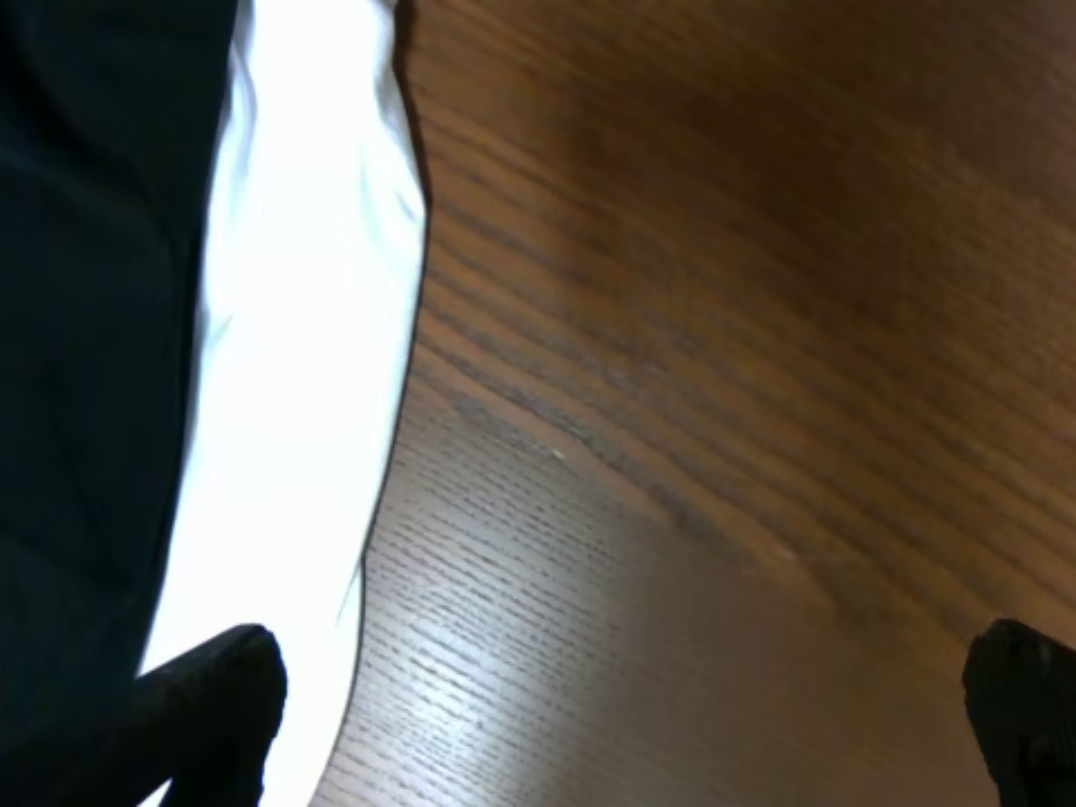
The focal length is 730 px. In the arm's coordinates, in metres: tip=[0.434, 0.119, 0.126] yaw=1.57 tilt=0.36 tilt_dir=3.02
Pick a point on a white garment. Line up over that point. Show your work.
White garment: at (317, 200)
Spot straight below the gripper: (606, 470)
Gap right in the image ≈ -0.084 m
Gap up in the image ≈ 0.081 m
Image right, in the arm's axes = (cos(yaw), sin(yaw)) = (cos(1.57), sin(1.57)) = (0.001, 1.000)
Image up, in the arm's axes = (-sin(yaw), cos(yaw)) = (-1.000, 0.001)
Move = gap right · image right + gap up · image up = -0.084 · (0.001, 1.000) + 0.081 · (-1.000, 0.001) = (-0.081, -0.084) m
New position = tip + move = (0.434, 0.119) + (-0.081, -0.084) = (0.353, 0.035) m
Distance to move = √((-0.081)² + (-0.084)²) = 0.117 m
Lined up before moving (within 0.02 m)? 0.117 ≥ 0.02, so no
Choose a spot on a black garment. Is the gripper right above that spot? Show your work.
Black garment: at (63, 88)
Spot straight below the gripper: (606, 470)
Gap right in the image ≈ -0.147 m
Gap up in the image ≈ 0.108 m
Image right, in the arm's axes = (cos(yaw), sin(yaw)) = (cos(1.57), sin(1.57)) = (0.001, 1.000)
Image up, in the arm's axes = (-sin(yaw), cos(yaw)) = (-1.000, 0.001)
Move = gap right · image right + gap up · image up = -0.147 · (0.001, 1.000) + 0.108 · (-1.000, 0.001) = (-0.108, -0.147) m
New position = tip + move = (0.434, 0.119) + (-0.108, -0.147) = (0.326, -0.028) m
Distance to move = √((-0.108)² + (-0.147)²) = 0.182 m
Lined up (within 0.02 m)? 0.182 ≥ 0.02, so no
